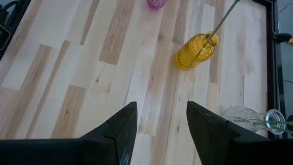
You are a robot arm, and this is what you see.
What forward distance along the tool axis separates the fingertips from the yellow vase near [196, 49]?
24.0 cm
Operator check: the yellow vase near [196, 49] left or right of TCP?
Right
